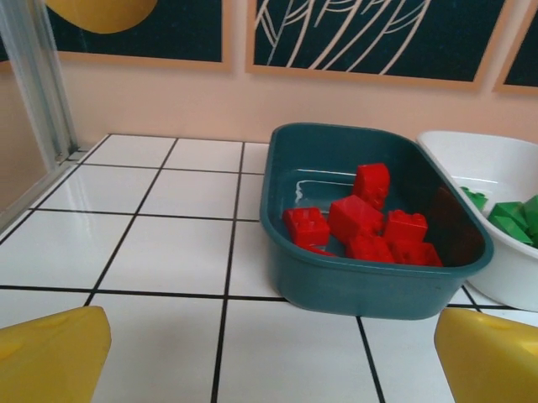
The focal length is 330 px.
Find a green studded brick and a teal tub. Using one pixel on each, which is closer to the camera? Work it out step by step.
Green studded brick: at (505, 224), depth ≈ 30.9 cm
Teal tub: at (314, 159), depth ≈ 41.3 cm
Compare the depths: 30.9 < 41.3
Answer: green studded brick
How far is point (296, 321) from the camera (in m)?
0.240
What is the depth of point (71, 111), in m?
0.473
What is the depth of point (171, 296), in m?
0.250
